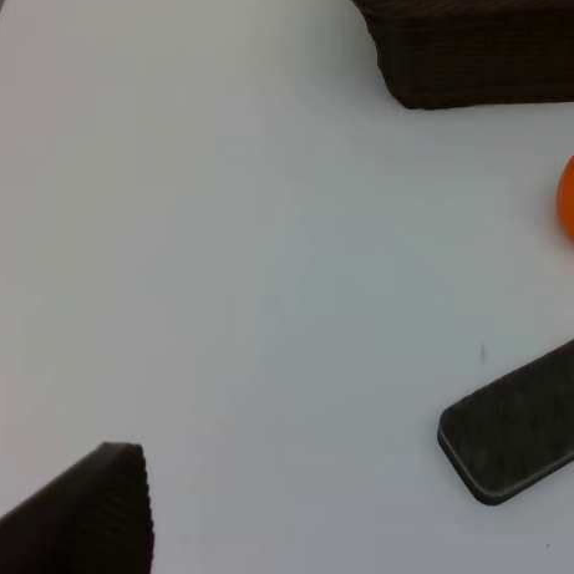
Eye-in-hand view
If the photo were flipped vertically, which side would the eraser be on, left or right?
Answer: Right
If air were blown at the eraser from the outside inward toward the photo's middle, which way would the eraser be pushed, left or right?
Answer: Left
